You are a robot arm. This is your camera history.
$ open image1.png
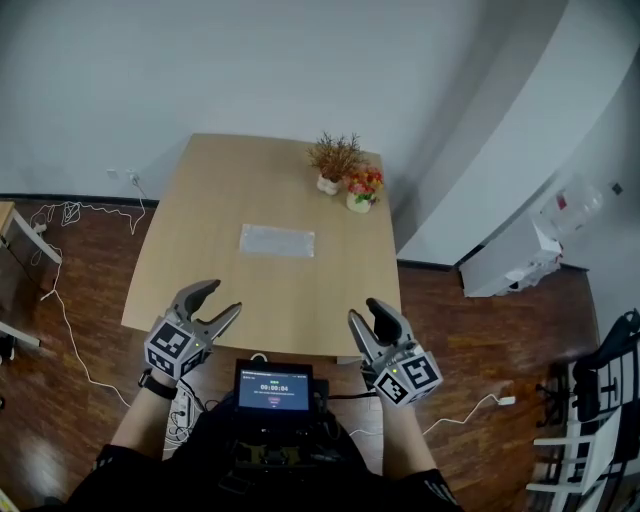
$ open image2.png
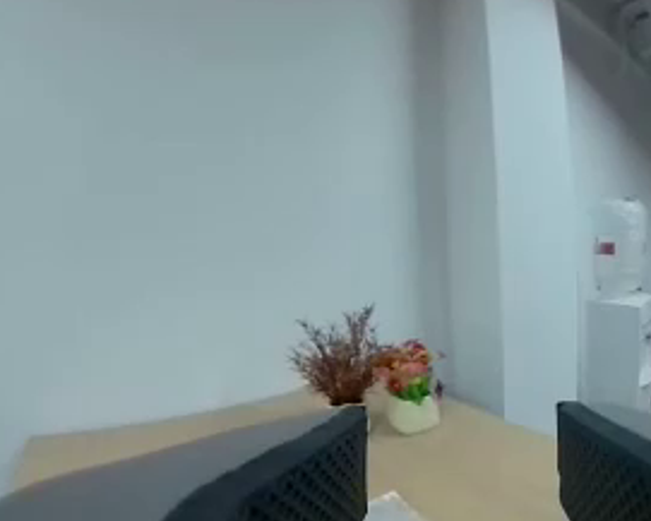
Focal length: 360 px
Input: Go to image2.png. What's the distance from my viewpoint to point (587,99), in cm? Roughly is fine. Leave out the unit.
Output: 188
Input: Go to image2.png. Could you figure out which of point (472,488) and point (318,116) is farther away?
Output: point (318,116)
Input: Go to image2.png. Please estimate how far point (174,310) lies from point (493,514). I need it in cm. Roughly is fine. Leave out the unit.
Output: 85
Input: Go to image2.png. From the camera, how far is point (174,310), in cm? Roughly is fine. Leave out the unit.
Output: 98
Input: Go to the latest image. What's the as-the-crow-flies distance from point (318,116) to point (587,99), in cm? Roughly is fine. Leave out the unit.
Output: 203
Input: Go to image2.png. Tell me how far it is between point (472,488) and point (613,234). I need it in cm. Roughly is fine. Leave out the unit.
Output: 139
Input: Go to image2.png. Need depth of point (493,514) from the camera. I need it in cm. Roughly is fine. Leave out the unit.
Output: 45
